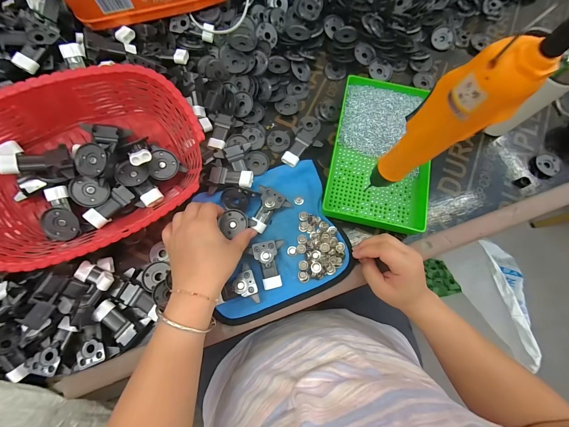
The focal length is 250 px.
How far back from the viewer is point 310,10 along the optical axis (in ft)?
1.496

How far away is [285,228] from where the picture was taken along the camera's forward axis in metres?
0.387

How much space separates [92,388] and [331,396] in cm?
30.4

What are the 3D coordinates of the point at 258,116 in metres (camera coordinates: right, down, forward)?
(-0.045, -0.168, 0.439)

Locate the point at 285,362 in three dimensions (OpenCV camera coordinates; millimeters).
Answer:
(1, 191, 326)

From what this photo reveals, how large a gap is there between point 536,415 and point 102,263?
558 mm

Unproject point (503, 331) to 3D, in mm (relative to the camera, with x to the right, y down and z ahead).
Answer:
(479, 259, 554)

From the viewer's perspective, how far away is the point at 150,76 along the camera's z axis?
320mm

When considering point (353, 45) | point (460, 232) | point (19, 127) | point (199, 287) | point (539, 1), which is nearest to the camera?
point (199, 287)

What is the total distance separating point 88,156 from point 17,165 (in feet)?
0.220

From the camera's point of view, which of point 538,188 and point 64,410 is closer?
point 64,410

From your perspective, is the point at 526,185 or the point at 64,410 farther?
the point at 526,185

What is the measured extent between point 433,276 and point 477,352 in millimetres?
793

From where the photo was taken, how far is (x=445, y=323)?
12.83 inches

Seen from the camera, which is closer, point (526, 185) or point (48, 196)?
point (48, 196)

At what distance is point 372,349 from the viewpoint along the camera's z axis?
33.2 cm

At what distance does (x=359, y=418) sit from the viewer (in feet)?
0.738

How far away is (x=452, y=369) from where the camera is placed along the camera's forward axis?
326mm

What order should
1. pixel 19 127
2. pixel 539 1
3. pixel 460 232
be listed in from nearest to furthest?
pixel 19 127, pixel 460 232, pixel 539 1

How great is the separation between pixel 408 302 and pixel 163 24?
543mm

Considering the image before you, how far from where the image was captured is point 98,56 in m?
0.367

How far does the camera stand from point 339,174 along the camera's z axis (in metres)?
0.401

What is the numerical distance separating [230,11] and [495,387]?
0.664 metres
